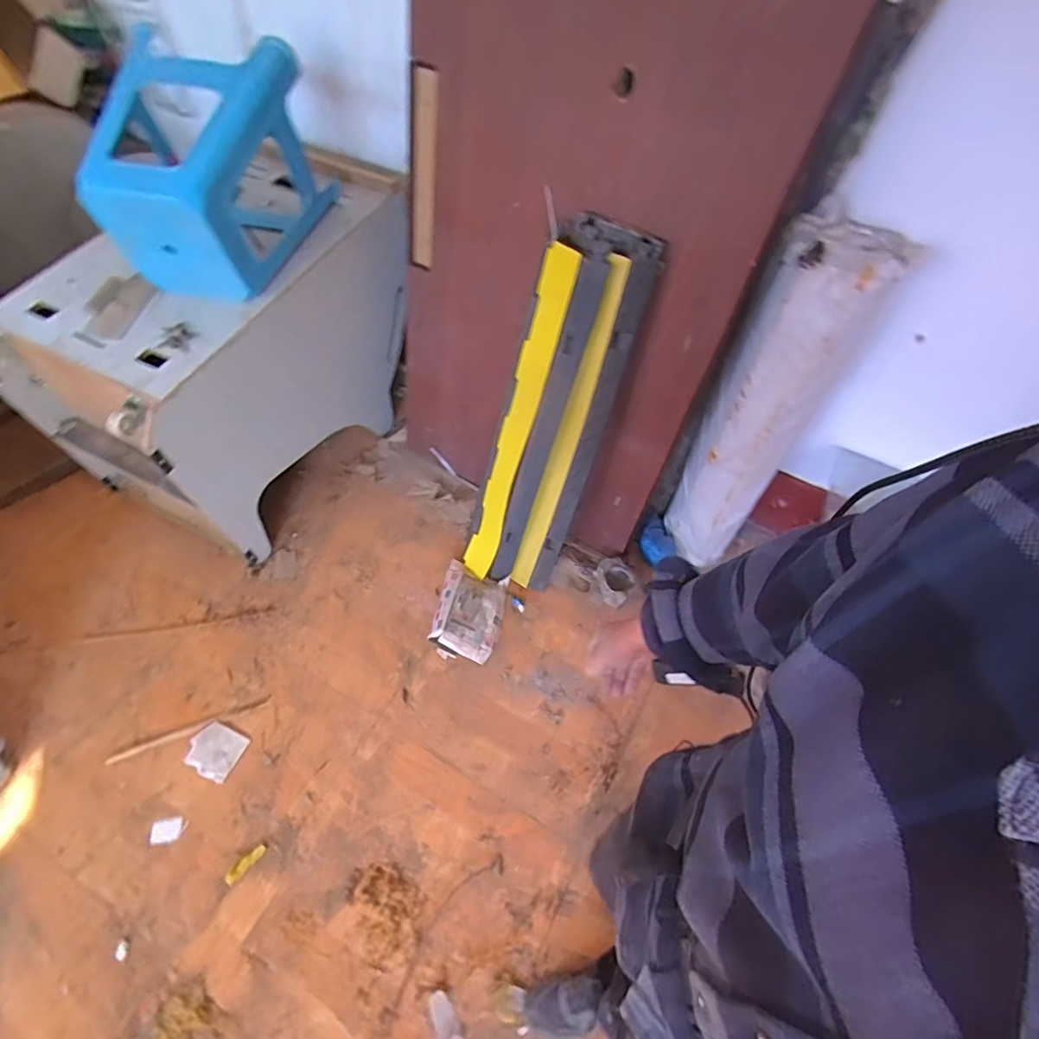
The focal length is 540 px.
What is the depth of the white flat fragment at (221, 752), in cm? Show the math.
Endpoints: (231, 726), (198, 776)
Real span: about 14.4 cm
Span in the image = sqrt((231 - 198)^2 + (776 - 726)^2) = 60 px
Depth = focal length * real span / span in the image = 540 * 14.4 / 60 = 129.6 cm
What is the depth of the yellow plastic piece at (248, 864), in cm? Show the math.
Endpoints: (265, 843), (225, 884)
Real span: about 12.5 cm
Span in the image = sqrt((265 - 225)^2 + (884 - 843)^2) = 57 px
Depth = focal length * real span / span in the image = 540 * 12.5 / 57 = 118.4 cm
